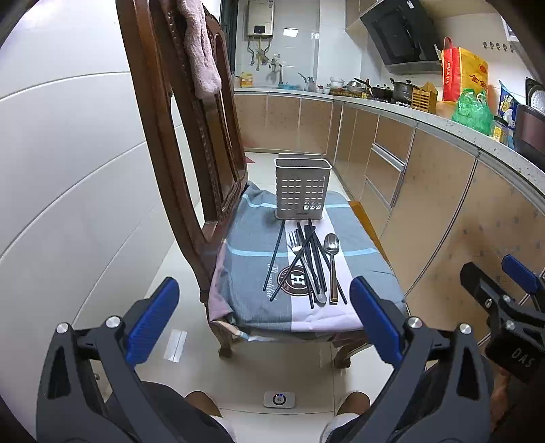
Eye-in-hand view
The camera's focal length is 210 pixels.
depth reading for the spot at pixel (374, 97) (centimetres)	142.4
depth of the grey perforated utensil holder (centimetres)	53.1
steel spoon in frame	yes
